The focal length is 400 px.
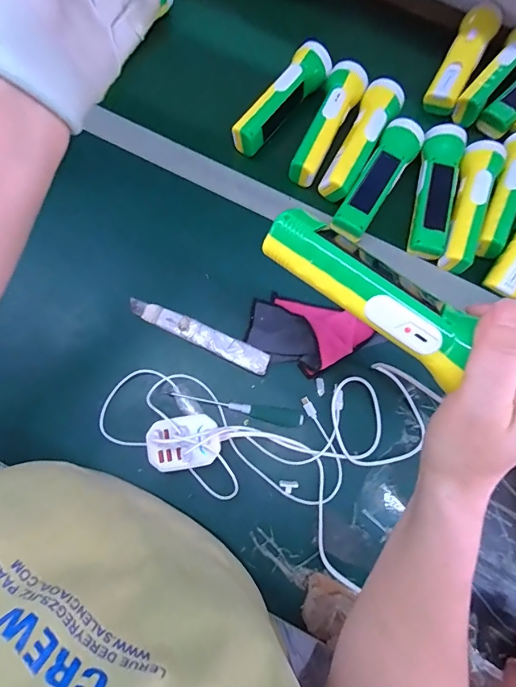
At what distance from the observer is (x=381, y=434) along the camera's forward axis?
1.474 feet

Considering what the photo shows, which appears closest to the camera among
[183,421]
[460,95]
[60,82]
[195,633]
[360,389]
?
[195,633]

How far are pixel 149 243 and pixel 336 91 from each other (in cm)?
31.2

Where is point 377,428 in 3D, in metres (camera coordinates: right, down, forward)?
(0.134, 0.096, 0.452)

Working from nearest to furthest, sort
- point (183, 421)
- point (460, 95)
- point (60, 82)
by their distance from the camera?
point (60, 82) < point (183, 421) < point (460, 95)

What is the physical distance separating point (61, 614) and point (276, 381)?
295mm

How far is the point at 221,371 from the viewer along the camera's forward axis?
0.466 metres

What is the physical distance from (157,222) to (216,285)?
102 millimetres

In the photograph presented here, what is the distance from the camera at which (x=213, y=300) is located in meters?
0.487

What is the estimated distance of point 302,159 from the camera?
49.5cm

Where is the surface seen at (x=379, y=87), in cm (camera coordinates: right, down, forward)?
(15.9, -33.6, 52.5)

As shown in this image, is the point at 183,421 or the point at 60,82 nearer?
the point at 60,82

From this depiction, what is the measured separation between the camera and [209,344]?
459 mm

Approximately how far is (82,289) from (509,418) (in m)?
0.432

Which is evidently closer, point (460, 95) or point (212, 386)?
point (212, 386)

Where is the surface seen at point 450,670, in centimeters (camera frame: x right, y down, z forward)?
(11.9, 20.2, 24.7)

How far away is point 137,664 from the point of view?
21.4 centimetres

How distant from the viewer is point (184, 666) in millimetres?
222

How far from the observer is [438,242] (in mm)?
492

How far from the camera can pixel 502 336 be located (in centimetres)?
21.1

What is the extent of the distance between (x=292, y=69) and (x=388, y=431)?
478 mm

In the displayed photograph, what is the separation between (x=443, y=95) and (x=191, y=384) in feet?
1.683
